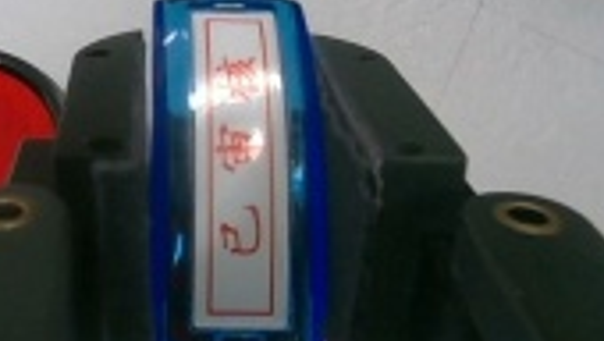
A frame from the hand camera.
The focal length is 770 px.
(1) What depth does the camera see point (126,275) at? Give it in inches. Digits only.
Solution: 3.3
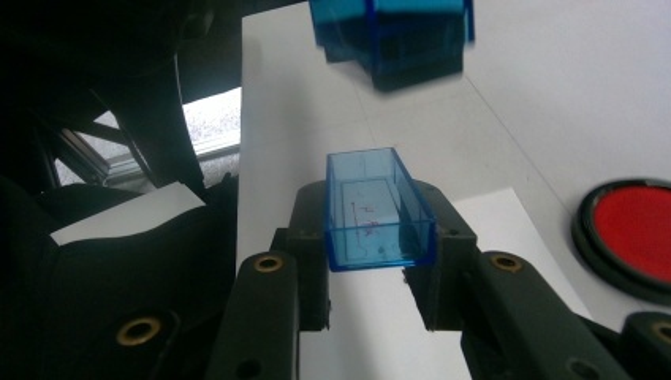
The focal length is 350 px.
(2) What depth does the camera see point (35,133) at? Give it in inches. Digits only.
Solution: 42.7
